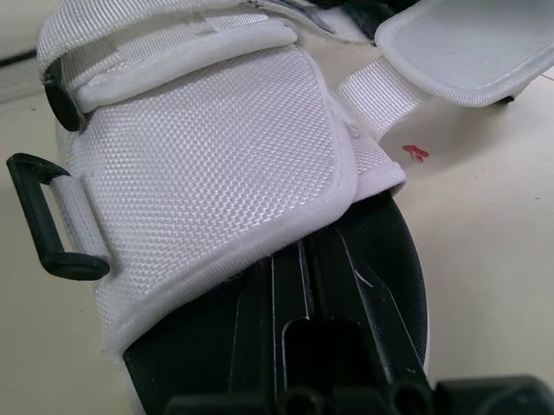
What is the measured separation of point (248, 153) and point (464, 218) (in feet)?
0.337

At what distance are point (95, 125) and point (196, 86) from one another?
0.032 m

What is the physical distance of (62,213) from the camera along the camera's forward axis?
85mm

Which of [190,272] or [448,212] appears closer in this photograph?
[190,272]

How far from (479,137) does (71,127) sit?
0.176m

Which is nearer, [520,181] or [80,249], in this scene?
[80,249]

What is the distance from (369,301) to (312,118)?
0.174 feet

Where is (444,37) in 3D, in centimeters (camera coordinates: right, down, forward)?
(5.7, -5.9, 11.7)

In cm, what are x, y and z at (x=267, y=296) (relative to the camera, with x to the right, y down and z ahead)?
(-0.2, 1.7, 6.4)

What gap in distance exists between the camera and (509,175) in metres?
0.155

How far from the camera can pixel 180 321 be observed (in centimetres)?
8.4

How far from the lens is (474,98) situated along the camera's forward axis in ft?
0.353

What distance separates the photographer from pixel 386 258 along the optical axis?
9.2 cm

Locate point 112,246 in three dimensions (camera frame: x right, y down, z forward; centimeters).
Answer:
(-4.2, 1.0, 8.7)

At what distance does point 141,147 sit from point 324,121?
51 mm

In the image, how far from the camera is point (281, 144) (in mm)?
89

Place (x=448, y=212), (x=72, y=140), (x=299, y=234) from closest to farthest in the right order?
(x=299, y=234) → (x=72, y=140) → (x=448, y=212)

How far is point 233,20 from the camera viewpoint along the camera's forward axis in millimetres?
103

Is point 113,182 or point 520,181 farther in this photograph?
point 520,181

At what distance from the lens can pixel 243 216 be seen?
78mm

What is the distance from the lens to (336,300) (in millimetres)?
62

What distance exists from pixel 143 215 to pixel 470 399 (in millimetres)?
76

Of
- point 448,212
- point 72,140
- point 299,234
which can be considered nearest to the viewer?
point 299,234
